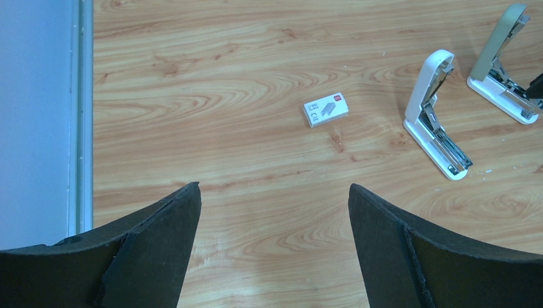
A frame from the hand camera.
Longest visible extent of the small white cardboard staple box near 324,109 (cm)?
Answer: 6 cm
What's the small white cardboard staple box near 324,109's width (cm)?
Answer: 3 cm
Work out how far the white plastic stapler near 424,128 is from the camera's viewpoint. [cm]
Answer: 36 cm
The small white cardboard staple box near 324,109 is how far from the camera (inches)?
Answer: 15 in
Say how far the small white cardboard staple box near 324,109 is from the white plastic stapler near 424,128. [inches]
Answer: 5 in
